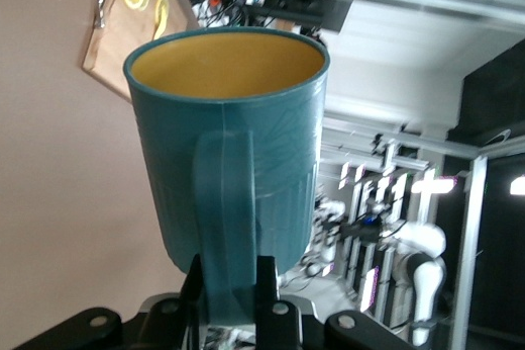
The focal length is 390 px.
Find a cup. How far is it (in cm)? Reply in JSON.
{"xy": [229, 99], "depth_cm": 12.5}
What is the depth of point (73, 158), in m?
0.58
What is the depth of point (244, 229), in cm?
12.2
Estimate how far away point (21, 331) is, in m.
0.53
